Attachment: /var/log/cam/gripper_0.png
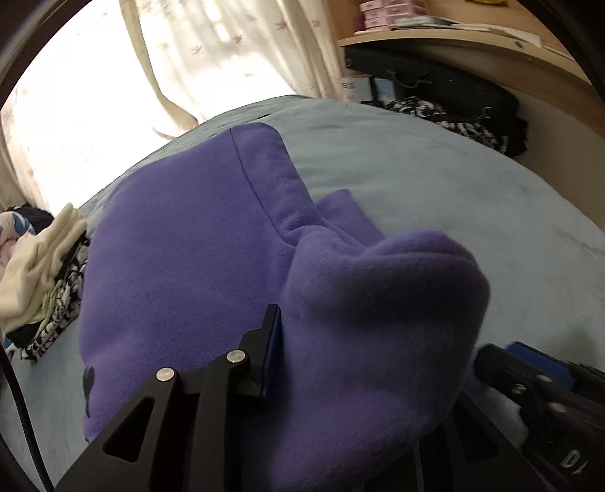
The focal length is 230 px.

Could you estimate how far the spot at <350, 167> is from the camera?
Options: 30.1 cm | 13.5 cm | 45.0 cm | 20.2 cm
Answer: 30.1 cm
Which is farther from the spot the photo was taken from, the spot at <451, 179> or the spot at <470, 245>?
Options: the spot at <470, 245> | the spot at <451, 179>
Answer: the spot at <451, 179>
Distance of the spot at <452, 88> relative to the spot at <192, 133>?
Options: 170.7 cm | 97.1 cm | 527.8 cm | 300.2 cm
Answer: 97.1 cm
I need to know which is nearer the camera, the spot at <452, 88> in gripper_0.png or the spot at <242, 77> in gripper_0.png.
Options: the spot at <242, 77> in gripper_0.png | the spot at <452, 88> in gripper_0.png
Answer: the spot at <452, 88> in gripper_0.png
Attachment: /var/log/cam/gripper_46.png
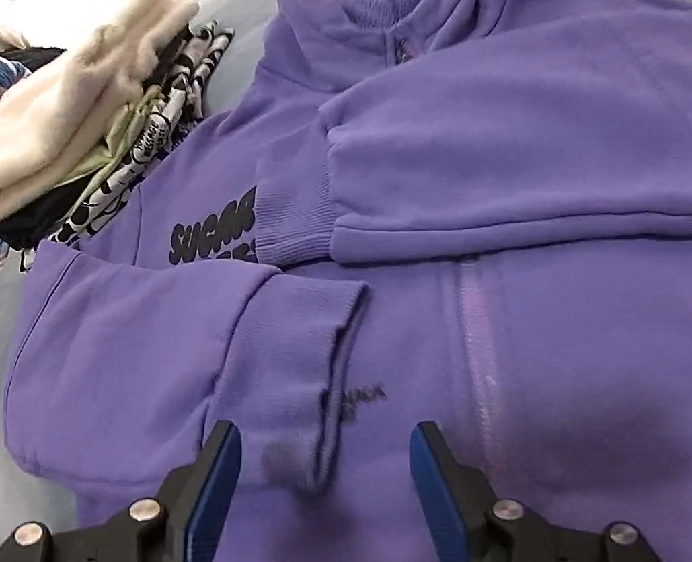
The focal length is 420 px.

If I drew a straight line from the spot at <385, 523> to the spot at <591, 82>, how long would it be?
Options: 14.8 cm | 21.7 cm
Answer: 21.7 cm
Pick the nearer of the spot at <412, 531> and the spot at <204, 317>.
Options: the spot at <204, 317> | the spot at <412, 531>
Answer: the spot at <412, 531>
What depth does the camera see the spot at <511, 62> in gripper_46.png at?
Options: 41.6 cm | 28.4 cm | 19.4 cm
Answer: 19.4 cm
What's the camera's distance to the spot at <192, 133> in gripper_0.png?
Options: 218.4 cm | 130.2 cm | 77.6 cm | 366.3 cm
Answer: 77.6 cm
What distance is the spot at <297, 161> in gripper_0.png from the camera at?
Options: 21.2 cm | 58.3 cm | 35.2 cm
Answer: 35.2 cm
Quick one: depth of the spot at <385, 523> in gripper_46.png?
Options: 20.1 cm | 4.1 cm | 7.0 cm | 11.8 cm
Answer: 11.8 cm
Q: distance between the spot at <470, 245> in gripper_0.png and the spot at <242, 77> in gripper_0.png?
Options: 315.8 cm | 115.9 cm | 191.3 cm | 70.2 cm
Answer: 115.9 cm
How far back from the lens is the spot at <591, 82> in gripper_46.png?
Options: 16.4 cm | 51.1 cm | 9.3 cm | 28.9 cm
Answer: 16.4 cm
